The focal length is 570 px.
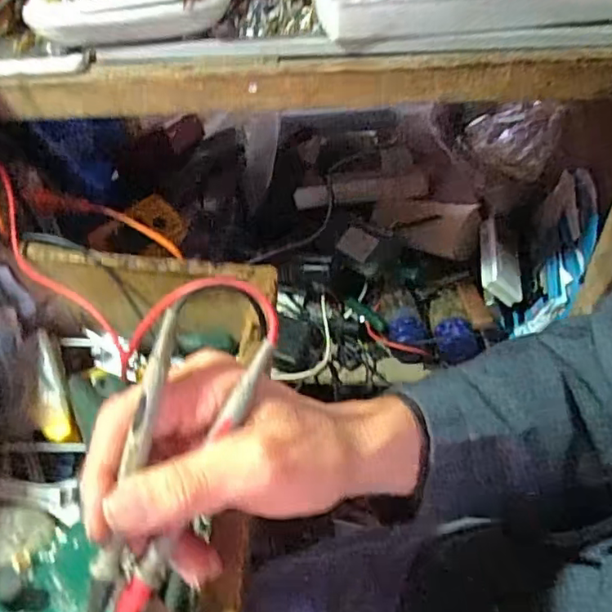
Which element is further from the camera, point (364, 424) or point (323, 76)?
point (323, 76)

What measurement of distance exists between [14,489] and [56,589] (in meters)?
0.150

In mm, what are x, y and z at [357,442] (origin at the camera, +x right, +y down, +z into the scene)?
(22, 63, 279)

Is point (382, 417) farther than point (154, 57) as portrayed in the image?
No

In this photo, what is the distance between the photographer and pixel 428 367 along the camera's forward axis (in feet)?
2.386

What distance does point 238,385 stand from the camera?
0.830 ft

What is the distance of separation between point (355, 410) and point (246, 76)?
27.7cm

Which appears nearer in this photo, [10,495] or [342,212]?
[10,495]

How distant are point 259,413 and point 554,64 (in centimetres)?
34.1

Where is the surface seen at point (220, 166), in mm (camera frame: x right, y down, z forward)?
(-131, -210, 836)

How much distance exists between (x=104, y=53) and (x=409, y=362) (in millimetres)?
495

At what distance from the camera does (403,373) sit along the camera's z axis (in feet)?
2.386

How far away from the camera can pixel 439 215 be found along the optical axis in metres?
0.731

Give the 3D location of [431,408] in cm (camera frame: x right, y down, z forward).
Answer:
(6.2, 5.2, 31.3)

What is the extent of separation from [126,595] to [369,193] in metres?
0.660

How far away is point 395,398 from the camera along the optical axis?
0.314 metres

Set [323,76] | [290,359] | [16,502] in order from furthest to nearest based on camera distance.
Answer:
[290,359]
[323,76]
[16,502]

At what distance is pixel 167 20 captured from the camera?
16.30 inches

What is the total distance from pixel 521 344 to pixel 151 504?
0.850ft

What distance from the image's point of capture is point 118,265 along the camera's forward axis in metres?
0.419

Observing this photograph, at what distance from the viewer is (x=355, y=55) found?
43.1cm

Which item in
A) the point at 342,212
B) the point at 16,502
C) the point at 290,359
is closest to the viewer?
the point at 16,502

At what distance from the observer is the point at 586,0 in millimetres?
440
